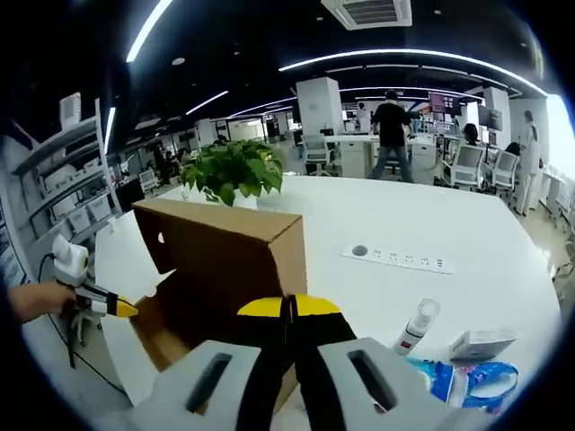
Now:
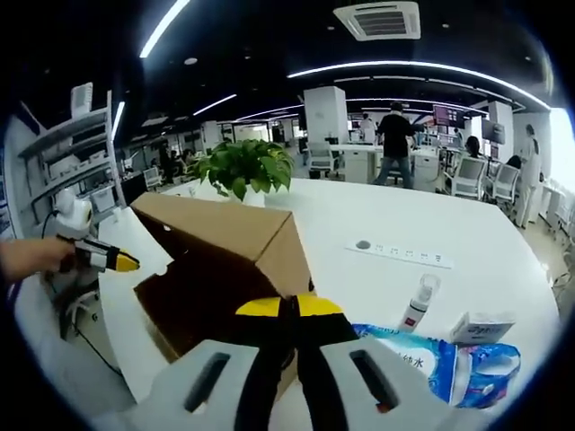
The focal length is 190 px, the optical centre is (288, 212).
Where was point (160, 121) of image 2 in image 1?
[153, 123]
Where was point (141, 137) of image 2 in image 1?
[135, 140]
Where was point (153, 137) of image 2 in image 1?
[147, 139]
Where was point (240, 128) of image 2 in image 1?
[235, 124]
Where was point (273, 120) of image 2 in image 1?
[267, 114]
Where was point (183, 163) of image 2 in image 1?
[179, 163]
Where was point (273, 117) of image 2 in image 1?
[267, 111]
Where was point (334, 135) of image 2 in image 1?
[329, 126]
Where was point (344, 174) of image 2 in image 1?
[341, 165]
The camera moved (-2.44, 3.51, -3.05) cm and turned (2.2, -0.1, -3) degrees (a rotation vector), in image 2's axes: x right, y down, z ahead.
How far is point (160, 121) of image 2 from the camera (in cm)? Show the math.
Same point in image 1: (153, 123)
Lens distortion: too large to triangulate
Estimated depth ~ 465.7 cm
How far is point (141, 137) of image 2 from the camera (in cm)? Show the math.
Same point in image 1: (135, 140)
Lens distortion: too large to triangulate
Estimated depth ~ 445.3 cm
